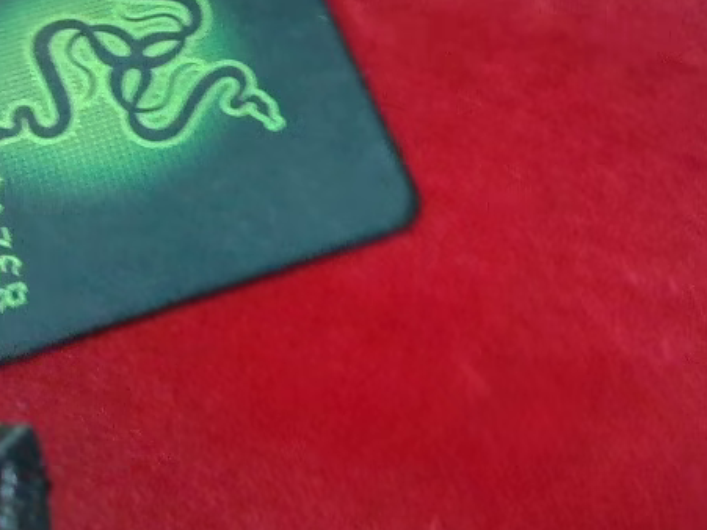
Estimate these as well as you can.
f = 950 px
Range to pixel (372, 90)?

18.8 inches

Find the real distance, not the image one, between pixel (297, 477) and pixel (372, 90).

7.7 inches

Given pixel (177, 101) and pixel (557, 414), return the one farther from the camera.

pixel (177, 101)

What distance is pixel (359, 234) from the camera at?

17.3 inches

I want to know how far pixel (701, 444) is from the camera.

15.7 inches

